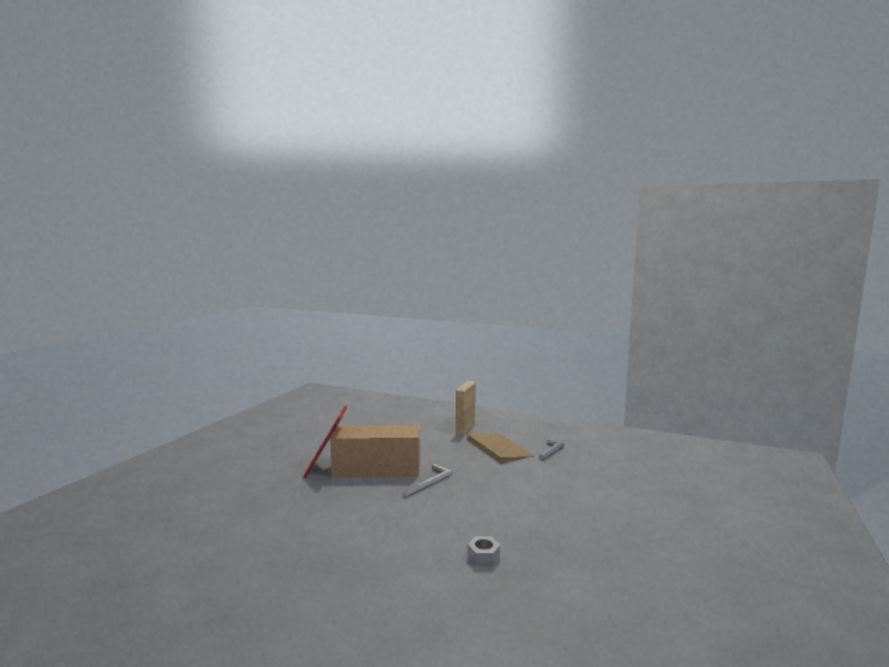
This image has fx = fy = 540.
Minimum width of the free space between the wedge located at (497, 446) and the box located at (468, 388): 1.1 cm
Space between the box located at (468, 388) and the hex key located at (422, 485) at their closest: 10.7 cm
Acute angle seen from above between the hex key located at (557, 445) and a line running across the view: 51 degrees
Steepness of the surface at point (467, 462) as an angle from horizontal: 0 degrees
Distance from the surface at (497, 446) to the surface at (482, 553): 25.1 cm
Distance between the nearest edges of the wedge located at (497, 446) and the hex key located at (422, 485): 6.9 cm
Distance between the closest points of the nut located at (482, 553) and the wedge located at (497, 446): 18.4 cm
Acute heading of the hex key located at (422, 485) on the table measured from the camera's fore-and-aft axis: 44 degrees
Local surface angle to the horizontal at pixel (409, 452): 90 degrees
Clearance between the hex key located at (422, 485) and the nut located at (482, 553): 11.9 cm
